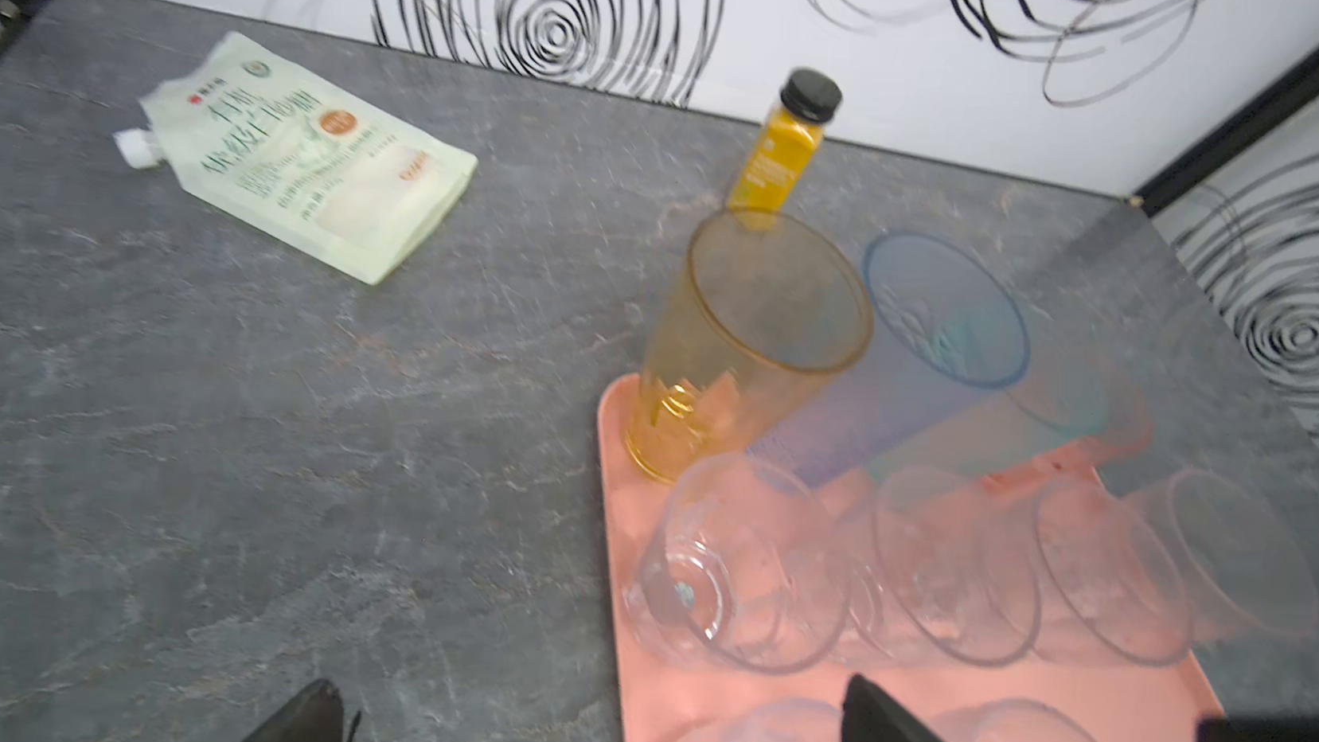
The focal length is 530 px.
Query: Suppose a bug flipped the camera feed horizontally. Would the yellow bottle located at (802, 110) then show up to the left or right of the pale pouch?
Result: left
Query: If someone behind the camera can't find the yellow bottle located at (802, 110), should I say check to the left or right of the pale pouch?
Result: right
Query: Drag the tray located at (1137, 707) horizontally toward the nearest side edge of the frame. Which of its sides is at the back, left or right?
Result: left
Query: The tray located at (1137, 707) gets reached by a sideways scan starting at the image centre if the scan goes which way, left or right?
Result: right
